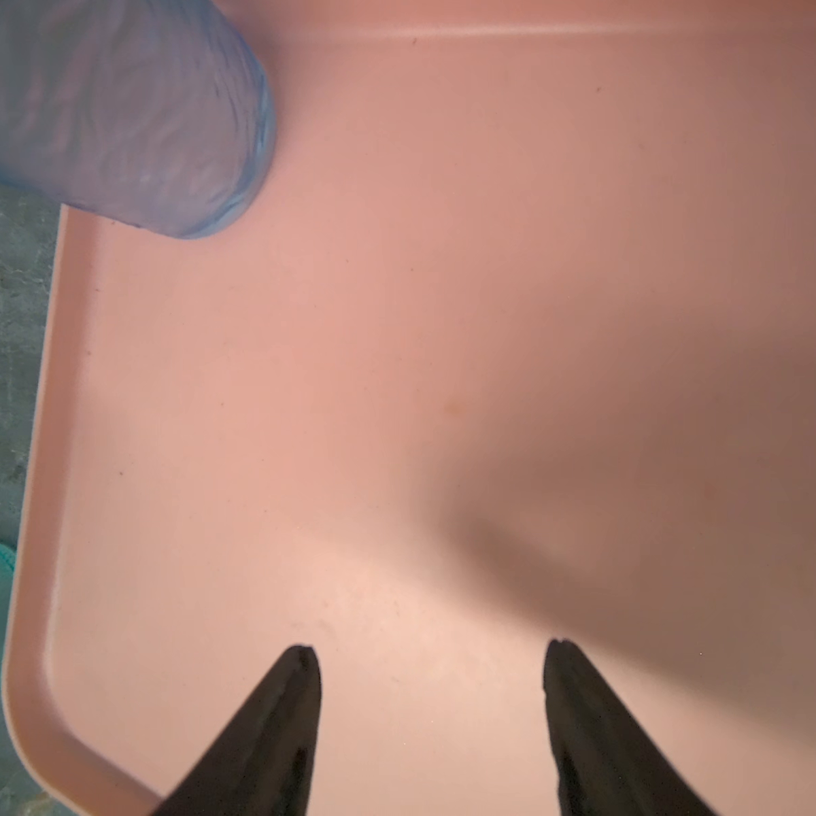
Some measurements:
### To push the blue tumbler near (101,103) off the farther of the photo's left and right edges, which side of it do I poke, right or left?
Left.

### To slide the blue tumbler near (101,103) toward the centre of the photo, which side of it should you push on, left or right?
Left.

